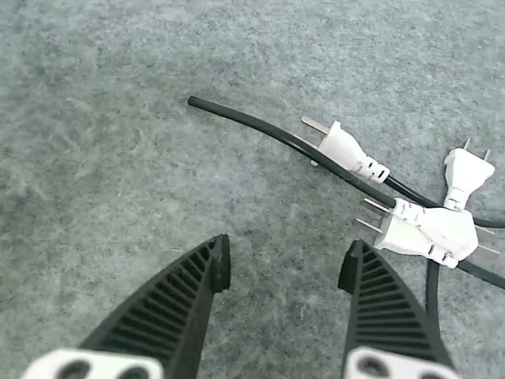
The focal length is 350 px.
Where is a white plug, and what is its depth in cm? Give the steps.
Pixel: (467, 171)
Edge pixels: (445, 160), (478, 188)
Span in pixels = √((478 − 445)² + (188 − 160)²) = 43 px
Physical span ≈ 2.3 cm
Depth = focal length × physical span ÷ span in pixels = 350 × 2.3 ÷ 43 = 18.7 cm
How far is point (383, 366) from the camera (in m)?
0.072
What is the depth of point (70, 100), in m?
0.188
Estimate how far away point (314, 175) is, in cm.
19.1
